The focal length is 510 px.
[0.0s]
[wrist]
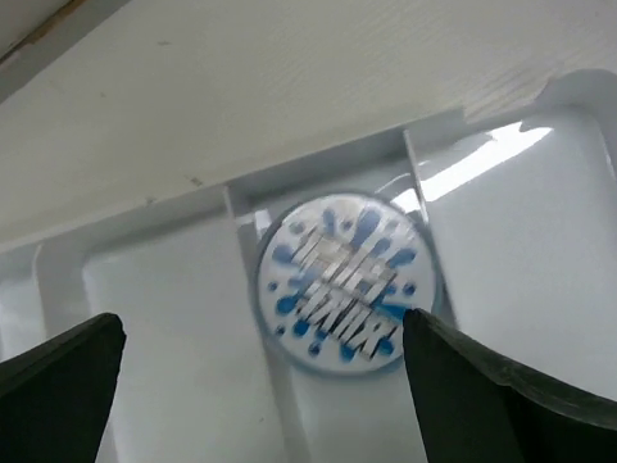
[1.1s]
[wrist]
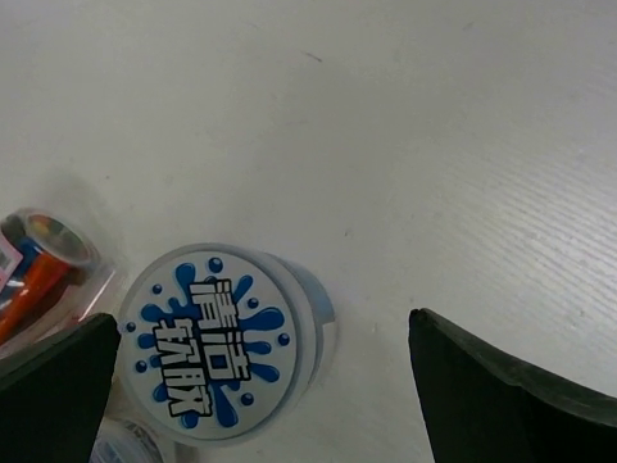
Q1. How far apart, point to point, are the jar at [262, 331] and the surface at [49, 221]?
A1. They're about 0.130 m apart.

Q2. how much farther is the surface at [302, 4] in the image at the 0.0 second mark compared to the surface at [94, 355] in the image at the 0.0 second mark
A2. My estimate is 0.148 m.

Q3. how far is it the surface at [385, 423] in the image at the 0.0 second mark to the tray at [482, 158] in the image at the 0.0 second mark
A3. Estimated: 0.127 m.

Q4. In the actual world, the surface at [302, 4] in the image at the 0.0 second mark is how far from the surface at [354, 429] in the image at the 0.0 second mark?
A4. roughly 0.215 m

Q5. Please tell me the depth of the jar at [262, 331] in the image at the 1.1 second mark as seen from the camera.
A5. Maybe 0.151 m.

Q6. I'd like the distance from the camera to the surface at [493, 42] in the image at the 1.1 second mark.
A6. It's roughly 0.219 m from the lens.

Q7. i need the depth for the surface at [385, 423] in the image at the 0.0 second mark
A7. Maybe 0.228 m.

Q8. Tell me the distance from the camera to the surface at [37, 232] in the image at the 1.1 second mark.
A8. Close to 0.206 m.

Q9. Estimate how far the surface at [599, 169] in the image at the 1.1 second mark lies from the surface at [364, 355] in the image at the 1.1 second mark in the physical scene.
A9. Around 0.118 m.

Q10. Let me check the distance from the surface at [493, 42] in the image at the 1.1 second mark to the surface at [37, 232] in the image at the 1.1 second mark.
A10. My estimate is 0.207 m.

